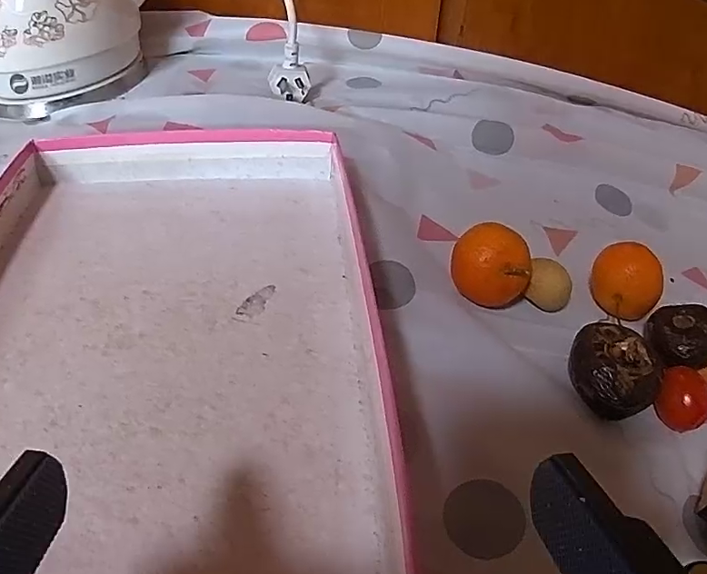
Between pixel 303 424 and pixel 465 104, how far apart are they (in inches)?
13.15

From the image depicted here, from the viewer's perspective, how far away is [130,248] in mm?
264

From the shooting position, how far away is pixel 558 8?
18.32 inches

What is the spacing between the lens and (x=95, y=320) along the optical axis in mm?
226

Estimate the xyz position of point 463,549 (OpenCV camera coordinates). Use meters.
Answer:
(0.039, 0.088, 0.172)

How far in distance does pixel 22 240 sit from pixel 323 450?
19.9 centimetres

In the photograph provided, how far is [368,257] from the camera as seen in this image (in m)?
0.277

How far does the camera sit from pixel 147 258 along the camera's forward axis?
0.261 m

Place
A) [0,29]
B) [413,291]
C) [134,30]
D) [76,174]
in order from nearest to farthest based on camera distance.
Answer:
[413,291] → [76,174] → [0,29] → [134,30]

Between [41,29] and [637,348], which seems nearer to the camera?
[637,348]

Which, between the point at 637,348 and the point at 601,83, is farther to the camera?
the point at 601,83

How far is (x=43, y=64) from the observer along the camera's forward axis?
0.361 metres

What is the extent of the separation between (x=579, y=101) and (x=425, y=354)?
1.256ft

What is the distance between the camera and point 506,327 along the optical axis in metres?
0.260

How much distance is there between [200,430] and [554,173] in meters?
0.306

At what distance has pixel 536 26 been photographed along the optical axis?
1.578ft

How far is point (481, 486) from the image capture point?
7.54 inches

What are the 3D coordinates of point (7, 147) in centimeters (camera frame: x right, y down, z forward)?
(-24.4, -10.1, 33.5)

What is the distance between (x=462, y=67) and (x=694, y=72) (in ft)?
0.853

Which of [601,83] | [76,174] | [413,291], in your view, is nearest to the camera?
[413,291]

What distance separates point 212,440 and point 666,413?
196 millimetres

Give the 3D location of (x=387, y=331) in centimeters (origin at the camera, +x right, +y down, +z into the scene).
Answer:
(1.5, 2.0, 24.3)
